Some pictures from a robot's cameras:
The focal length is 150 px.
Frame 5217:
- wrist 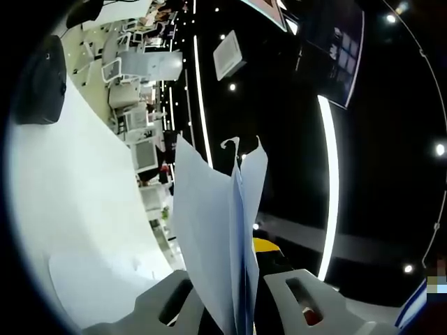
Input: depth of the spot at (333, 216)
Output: ~1.56 meters
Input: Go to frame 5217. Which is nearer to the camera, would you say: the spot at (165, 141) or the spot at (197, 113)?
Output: the spot at (165, 141)
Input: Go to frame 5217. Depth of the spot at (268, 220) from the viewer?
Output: ~3.07 meters
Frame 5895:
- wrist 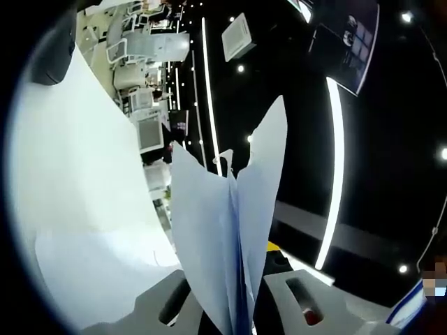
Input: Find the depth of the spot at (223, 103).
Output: ~3.71 meters
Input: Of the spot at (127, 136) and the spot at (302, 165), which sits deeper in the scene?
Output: the spot at (302, 165)
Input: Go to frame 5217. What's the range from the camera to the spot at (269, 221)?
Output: ~3.02 meters
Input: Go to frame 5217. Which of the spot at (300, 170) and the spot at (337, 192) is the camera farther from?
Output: the spot at (300, 170)
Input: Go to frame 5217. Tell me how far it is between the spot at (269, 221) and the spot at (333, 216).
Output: ~1.65 meters
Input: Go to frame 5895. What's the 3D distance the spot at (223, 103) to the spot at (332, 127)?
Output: ~2.87 meters
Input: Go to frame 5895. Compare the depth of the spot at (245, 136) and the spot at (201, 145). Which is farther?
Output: the spot at (201, 145)
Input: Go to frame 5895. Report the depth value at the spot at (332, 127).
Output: ~1.74 meters
